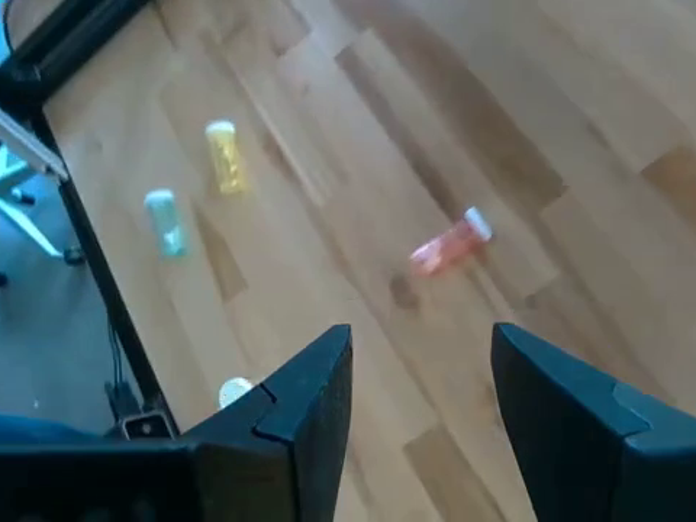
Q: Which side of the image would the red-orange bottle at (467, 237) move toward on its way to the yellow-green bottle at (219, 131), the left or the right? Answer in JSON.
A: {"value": "left"}
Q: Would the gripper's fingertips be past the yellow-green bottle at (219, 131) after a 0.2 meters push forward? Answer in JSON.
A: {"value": false}
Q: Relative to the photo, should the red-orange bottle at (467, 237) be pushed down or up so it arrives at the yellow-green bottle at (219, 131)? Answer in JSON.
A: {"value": "up"}
